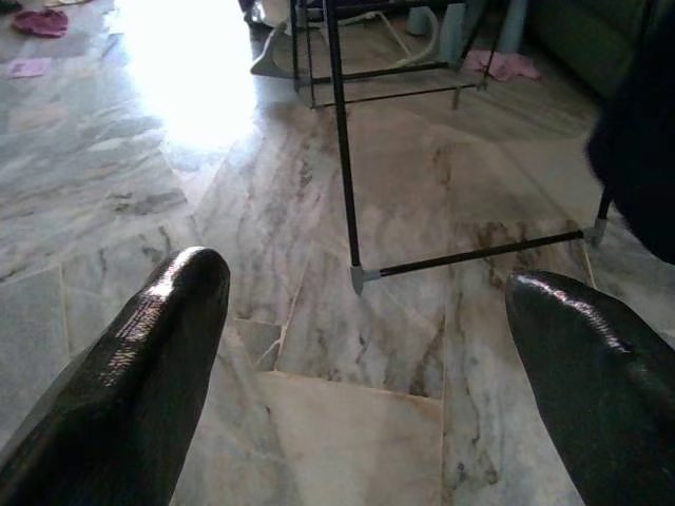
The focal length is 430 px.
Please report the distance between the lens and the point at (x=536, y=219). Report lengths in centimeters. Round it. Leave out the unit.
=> 99
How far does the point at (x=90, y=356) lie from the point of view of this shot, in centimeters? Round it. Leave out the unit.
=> 6
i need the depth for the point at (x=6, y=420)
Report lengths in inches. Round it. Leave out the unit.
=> 28
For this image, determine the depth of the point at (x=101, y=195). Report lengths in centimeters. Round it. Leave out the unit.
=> 103
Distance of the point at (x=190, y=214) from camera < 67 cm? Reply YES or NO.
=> NO
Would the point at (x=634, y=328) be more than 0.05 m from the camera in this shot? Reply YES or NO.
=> YES
